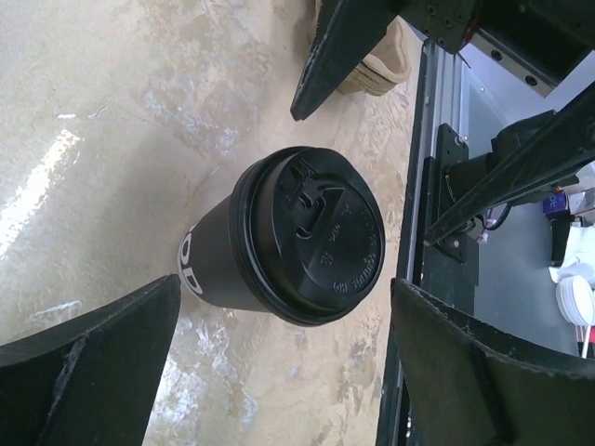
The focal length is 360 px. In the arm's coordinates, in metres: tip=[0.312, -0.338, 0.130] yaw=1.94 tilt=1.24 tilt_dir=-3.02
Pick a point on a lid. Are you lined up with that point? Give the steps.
Lid: pixel (319, 229)
Where the gripper would land, going straight down: (272, 288)
Offset right in the image: about 0.021 m
Offset up in the image: about 0.028 m
Image right, in the arm's axes = (cos(yaw), sin(yaw)) = (cos(1.94), sin(1.94)) = (-0.361, 0.933)
Image up, in the arm's axes = (-sin(yaw), cos(yaw)) = (-0.933, -0.361)
Move = offset right * image right + offset up * image up = 0.021 * (-0.361, 0.933) + 0.028 * (-0.933, -0.361) = (-0.034, 0.009) m
New position = tip + move = (0.312, -0.338) + (-0.034, 0.009) = (0.278, -0.329) m
Length of the move = sqrt((-0.034)^2 + 0.009^2) = 0.035 m
Lined up (within 0.02 m)? 0.035 >= 0.02, so no
